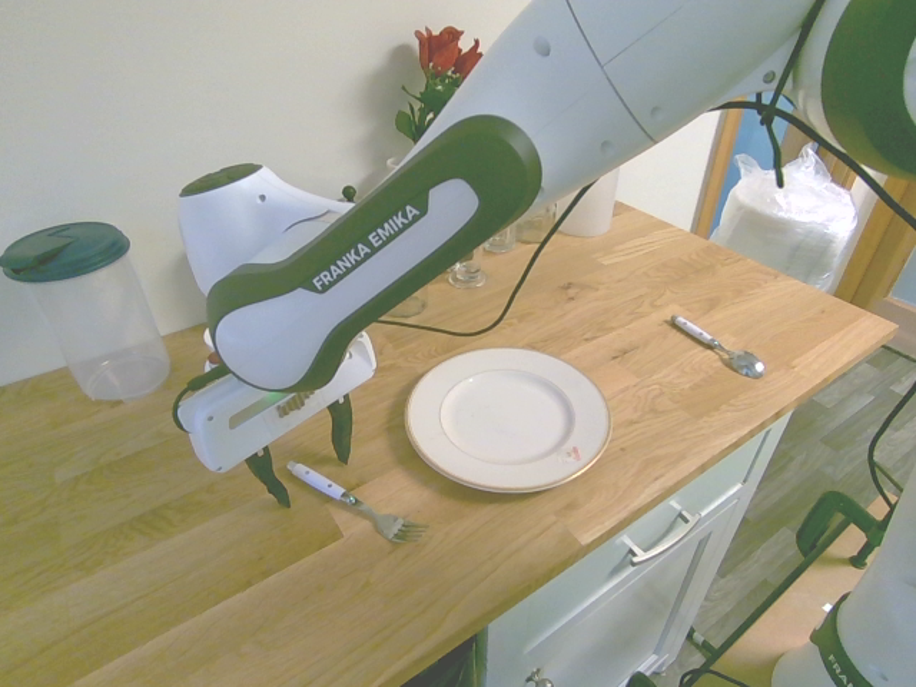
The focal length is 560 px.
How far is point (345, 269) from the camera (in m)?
0.330
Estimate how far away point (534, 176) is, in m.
0.301
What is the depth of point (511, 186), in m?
0.298
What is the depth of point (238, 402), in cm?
50.9
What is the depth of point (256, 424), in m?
0.533
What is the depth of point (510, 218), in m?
0.310
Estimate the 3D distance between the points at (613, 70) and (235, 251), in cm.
30.1
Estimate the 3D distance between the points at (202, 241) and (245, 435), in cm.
19.0
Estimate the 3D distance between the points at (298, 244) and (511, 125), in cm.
18.0
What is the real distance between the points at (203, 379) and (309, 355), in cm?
18.4
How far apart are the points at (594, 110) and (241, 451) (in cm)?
42.7
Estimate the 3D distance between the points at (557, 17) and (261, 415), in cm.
41.5
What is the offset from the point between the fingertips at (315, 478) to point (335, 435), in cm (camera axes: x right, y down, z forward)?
2.1, -4.8, 0.7
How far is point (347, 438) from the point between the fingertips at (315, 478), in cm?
5.8
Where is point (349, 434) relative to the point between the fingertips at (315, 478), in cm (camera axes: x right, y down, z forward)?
3.9, -5.0, 0.1
